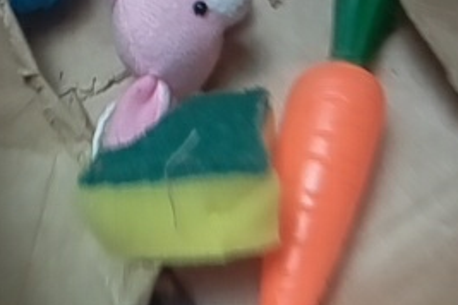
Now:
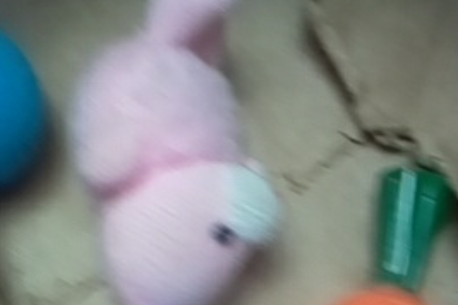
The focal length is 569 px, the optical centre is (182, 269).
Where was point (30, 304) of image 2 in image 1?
[71, 92]
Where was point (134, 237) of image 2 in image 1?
[136, 14]
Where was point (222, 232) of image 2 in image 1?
[200, 6]
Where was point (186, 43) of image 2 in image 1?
out of view
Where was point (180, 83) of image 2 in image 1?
out of view
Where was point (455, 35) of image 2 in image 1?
out of view
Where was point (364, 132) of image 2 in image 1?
out of view
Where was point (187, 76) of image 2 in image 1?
out of view
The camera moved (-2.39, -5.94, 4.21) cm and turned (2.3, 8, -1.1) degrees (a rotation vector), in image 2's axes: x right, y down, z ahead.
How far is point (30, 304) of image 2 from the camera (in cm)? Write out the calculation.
Same point in image 1: (71, 92)
Lens distortion: small
Corrected for the turn = (71, 92) rotated by (-2.3, -8, 1.1) degrees = (-9, 108)
Disparity in y = 108 − 304 = -196 px
Pixels from centre = 108 − 269 = -161 px
Depth = (focal length × move down − pixels from centre × move ahead) ÷ disparity = (569 × (-5.94) − (-161) × 4.21) ÷ (-196) = (-3379.86 − (-677.81)) ÷ (-196) = -2702.05 ÷ (-196) = 13.8 cm
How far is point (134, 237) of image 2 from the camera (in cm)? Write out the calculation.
Same point in image 1: (136, 14)
Lens distortion: small
Corrected for the turn = (136, 14) rotated by (-2.3, -8, 1.1) degrees = (61, 34)
Disparity in y = 34 − 237 = -203 px
Pixels from centre = 34 − 269 = -235 px
Depth = (focal length × move down − pixels from centre × move ahead) ÷ disparity = (569 × (-5.94) − (-235) × 4.21) ÷ (-203) = (-3379.86 − (-989.35)) ÷ (-203) = -2390.51 ÷ (-203) = 11.8 cm
